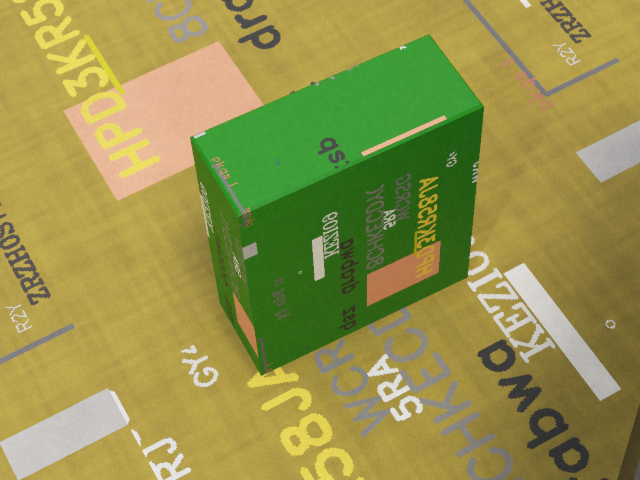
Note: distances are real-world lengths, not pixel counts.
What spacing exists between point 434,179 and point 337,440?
0.287 feet

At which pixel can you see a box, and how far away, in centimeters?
(341,200), 39.7 centimeters

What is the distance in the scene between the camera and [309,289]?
42.6 centimetres

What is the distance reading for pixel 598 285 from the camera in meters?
0.468

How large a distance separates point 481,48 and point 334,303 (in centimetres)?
13.2

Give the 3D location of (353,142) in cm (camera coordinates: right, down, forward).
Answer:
(0.9, -2.6, 39.0)

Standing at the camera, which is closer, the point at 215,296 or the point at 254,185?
the point at 254,185

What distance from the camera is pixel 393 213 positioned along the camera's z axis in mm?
416

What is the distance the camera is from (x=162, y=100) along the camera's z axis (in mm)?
516

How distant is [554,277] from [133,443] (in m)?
0.144

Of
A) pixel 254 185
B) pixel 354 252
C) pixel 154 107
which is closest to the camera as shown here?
pixel 254 185

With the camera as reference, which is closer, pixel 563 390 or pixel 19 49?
pixel 563 390

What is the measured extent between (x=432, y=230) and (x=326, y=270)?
0.118 ft

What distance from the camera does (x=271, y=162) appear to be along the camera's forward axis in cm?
38.7

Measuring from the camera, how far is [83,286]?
18.68 inches

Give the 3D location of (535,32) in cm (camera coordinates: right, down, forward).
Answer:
(7.8, -7.5, 52.7)

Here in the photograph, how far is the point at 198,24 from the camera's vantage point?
0.534 meters

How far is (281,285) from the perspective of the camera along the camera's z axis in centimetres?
41.7
